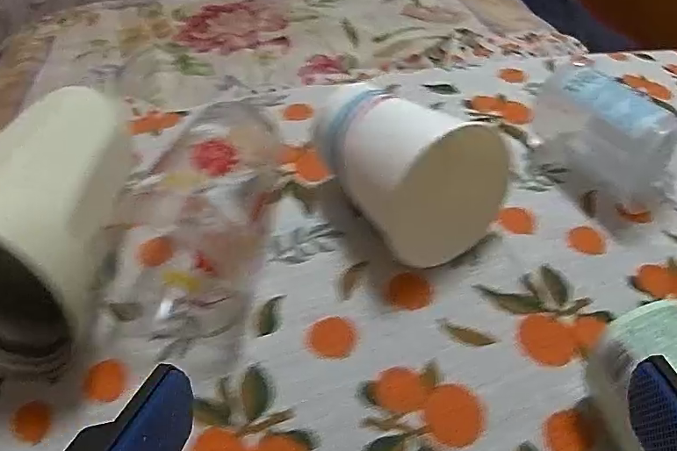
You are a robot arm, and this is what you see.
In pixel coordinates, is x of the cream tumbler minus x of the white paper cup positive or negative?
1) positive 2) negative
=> 2
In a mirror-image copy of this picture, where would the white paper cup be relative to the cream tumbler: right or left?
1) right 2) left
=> 2
